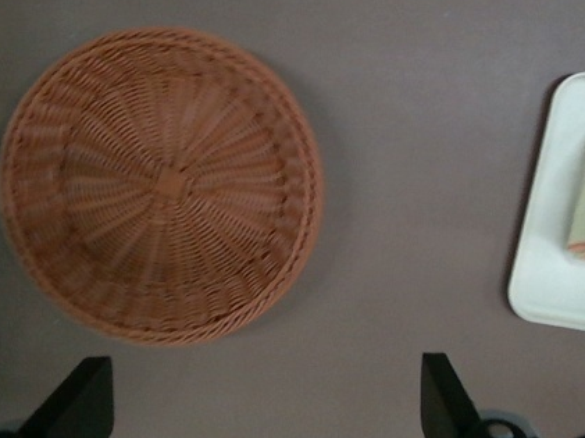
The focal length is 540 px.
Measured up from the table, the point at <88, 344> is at zero centimetres.
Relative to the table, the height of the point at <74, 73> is five centimetres.
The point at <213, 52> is six centimetres above the table.
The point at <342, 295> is zero centimetres above the table.
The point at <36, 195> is three centimetres above the table.
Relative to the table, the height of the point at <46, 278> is five centimetres.
